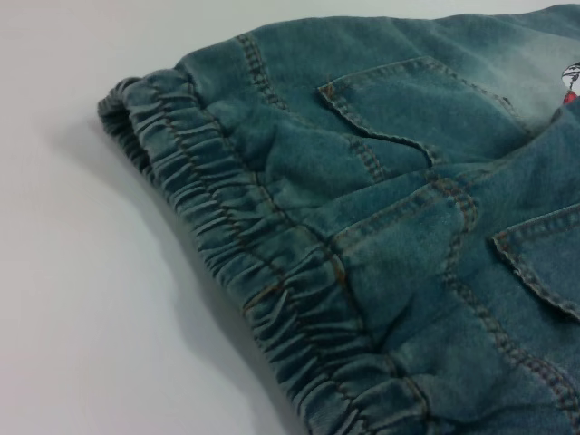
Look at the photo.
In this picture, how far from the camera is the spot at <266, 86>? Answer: 0.304m.
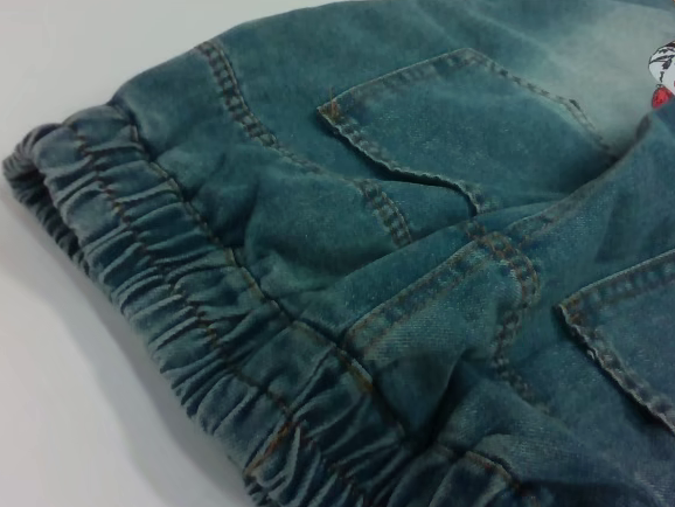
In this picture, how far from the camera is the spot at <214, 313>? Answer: 0.221m.
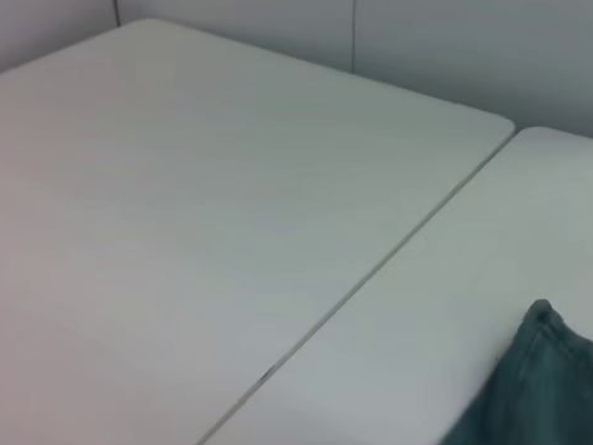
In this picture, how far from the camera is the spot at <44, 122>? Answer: 0.882m.
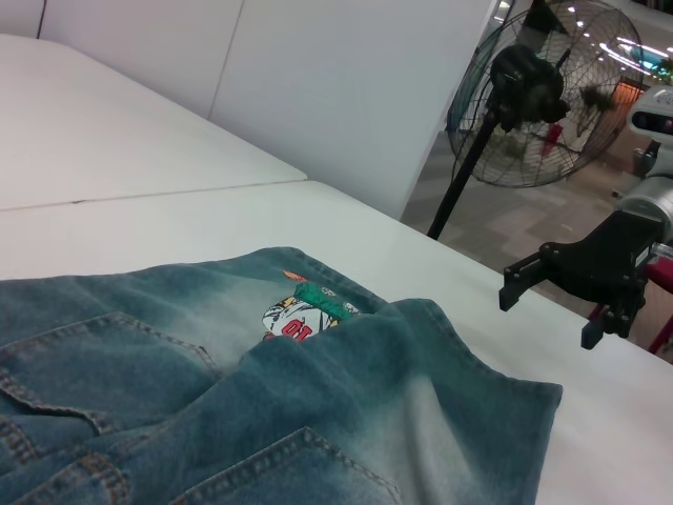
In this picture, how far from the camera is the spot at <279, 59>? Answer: 1.023m.
